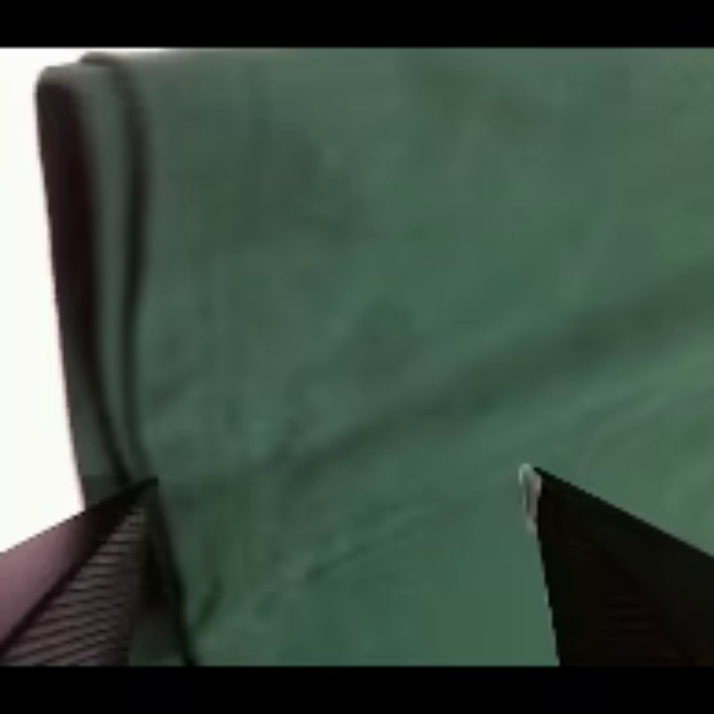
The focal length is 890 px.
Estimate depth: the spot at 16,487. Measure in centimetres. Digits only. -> 17.4
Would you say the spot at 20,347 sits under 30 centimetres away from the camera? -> yep
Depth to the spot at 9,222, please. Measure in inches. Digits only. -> 6.3
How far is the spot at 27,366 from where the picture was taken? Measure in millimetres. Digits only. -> 169
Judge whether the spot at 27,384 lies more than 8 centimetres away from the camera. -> yep
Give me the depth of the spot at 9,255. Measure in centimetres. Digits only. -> 16.2
